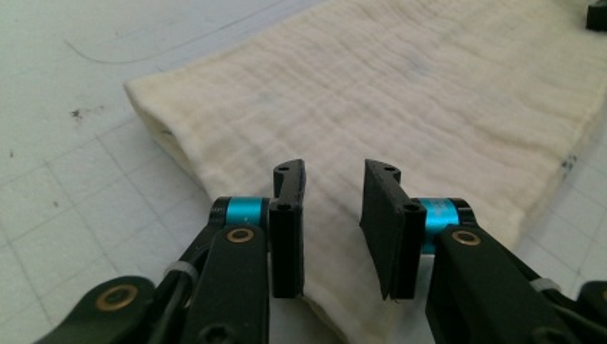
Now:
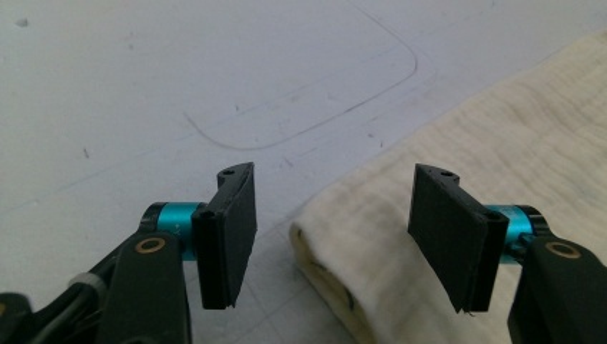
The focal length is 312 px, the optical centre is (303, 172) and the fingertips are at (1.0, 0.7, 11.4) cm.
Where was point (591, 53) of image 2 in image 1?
out of view
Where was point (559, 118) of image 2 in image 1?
[406, 14]
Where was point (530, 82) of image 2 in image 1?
out of view
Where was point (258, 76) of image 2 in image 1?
[139, 8]
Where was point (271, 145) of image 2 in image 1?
[145, 58]
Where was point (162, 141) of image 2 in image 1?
[41, 62]
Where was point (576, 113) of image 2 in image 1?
[424, 10]
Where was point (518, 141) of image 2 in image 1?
[361, 30]
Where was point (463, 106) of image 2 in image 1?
[313, 9]
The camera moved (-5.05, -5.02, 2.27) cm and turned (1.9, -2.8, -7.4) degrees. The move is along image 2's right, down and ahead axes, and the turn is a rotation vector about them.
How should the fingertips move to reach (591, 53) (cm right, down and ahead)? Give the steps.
Same point in image 1: out of view, so can't triangulate
Depth ≈ 21.3 cm
Right of the camera = (x - centre x) × depth / focal length = (591 - 303) × 21.3 / 312 = 19.7 cm
Down from the camera = (y - centre y) × depth / focal length = (53 - 172) × 21.3 / 312 = -8.1 cm
From the fingertips = (right, down, depth) - fingertips = (19.7, -8.1, 21.3) - (1.0, 0.7, 11.4) = (18.7, -8.8, 9.9) cm
Between the fingers? no
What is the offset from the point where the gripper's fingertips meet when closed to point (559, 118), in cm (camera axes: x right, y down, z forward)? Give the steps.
Same point in image 1: (406, 14)
Lens distortion: small
With the camera's turn undone = (406, 14) rotated by (-1.9, 2.8, 7.4) degrees = (440, 39)
Shift in x = 440 - 559 = -119 px
Pixels from centre = 440 - 303 = 137 px
Depth = (focal length × move right - pixels from centre × move ahead) / shift = (312 × (-5.05) - 137 × 2.27) / (-119) = (-1575.6 - 310.99) / (-119) = -1886.59 / (-119) = 15.9 cm
Right of the camera ≈ 13.2 cm
Down from the camera ≈ -2.8 cm
From the fingertips = (right, down, depth) - fingertips = (13.2, -2.8, 15.9) - (1.0, 0.7, 11.4) = (12.2, -3.5, 4.5) cm
Between the fingers? no
